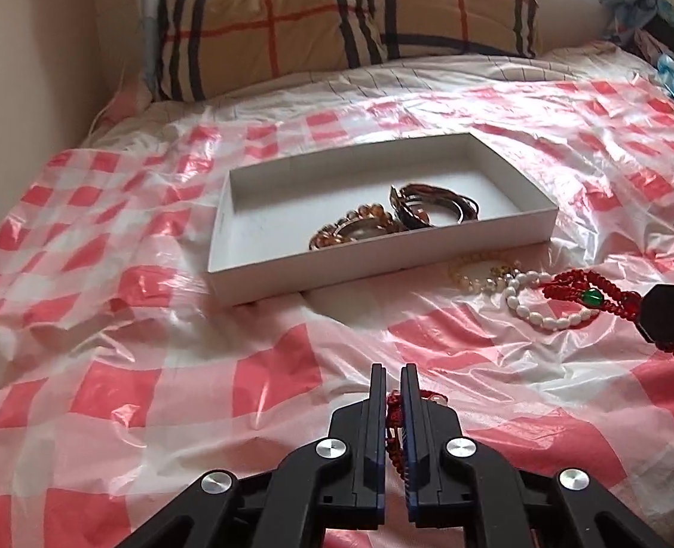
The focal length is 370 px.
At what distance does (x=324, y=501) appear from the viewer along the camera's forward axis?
0.068m

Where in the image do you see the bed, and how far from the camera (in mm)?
(150,372), 225 mm

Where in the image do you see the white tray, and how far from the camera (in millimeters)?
(246, 276), 263 millimeters

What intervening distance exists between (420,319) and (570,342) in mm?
101

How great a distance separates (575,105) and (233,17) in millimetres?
861

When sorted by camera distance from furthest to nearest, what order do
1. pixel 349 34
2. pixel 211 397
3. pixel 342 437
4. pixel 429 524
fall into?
1. pixel 349 34
2. pixel 211 397
3. pixel 342 437
4. pixel 429 524

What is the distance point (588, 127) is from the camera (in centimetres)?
45.2

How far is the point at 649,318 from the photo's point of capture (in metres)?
0.085

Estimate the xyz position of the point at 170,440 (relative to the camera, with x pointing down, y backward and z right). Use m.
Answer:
(0.090, -0.176, -0.096)

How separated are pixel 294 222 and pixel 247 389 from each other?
0.625ft

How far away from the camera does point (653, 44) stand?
0.784 metres

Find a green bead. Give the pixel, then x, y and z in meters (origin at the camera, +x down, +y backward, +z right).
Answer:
(593, 299), at (0.009, -0.108, 0.090)

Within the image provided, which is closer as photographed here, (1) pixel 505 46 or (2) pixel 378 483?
(2) pixel 378 483

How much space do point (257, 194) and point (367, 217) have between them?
0.492 ft

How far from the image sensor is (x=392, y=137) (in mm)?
522

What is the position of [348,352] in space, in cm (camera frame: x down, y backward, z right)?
(4.2, -19.7, 0.6)

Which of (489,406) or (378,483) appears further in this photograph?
(489,406)

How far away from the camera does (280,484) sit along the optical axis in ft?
0.223

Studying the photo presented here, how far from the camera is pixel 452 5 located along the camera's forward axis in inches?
33.33

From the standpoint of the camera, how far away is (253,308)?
27.5 centimetres
